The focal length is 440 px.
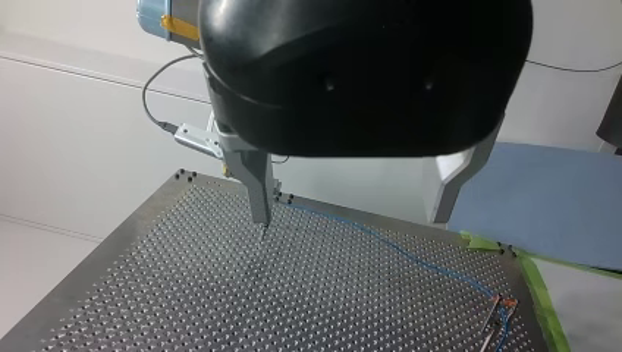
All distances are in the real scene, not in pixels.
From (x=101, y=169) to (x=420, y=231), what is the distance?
1.25m

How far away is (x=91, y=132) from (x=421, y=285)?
133.1 centimetres

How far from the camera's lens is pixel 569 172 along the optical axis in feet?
4.29

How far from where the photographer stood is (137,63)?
161.9 cm

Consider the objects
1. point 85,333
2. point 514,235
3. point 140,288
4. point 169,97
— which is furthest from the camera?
point 169,97

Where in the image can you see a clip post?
(500, 316)

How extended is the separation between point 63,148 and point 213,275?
1.22 meters

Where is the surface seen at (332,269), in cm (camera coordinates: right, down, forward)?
(3.1, 15.0, 84.5)

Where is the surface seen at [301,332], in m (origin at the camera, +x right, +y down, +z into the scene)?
(-0.023, 0.220, 0.689)

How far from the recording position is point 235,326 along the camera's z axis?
0.68 m

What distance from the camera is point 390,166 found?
1.53 metres

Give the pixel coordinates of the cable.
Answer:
(396, 245)

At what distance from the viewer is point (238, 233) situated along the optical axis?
2.915 feet

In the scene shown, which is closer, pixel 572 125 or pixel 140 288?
pixel 140 288

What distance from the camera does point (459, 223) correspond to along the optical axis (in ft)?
3.73

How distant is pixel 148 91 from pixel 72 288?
3.099 feet

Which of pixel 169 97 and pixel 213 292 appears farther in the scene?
pixel 169 97

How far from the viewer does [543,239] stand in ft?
3.64

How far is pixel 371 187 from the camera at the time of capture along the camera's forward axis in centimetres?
156.4
